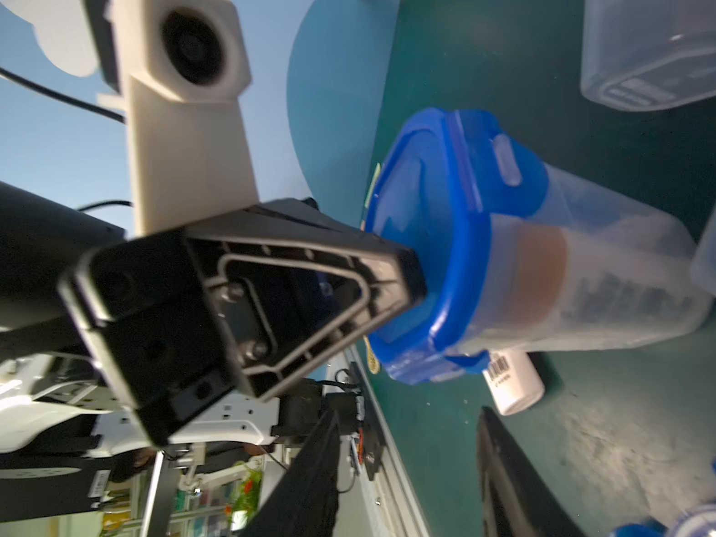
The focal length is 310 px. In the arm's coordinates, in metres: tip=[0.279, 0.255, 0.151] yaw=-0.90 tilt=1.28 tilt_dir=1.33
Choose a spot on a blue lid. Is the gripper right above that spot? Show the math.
Blue lid: pixel (457, 173)
Going straight down, the gripper lands at: (663, 417)
Gap right in the image ≈ 0.038 m, ignoring height (the point only appears left of the landing spot because of the viewpoint)
Gap up in the image ≈ 0.064 m
Image right, in the arm's axes = (cos(yaw), sin(yaw)) = (cos(-0.90), sin(-0.90)) = (0.622, -0.783)
Image up, in the arm's axes = (-sin(yaw), cos(yaw)) = (0.783, 0.622)
Move = gap right * image right + gap up * image up = 0.038 * (0.622, -0.783) + 0.064 * (0.783, 0.622) = (0.074, 0.010) m
Target = tip + move = (0.279, 0.255) + (0.074, 0.010) = (0.353, 0.265) m
Distance to move = sqrt(0.074^2 + 0.010^2) = 0.075 m
Lined up (within 0.02 m)? 0.075 >= 0.02, so no
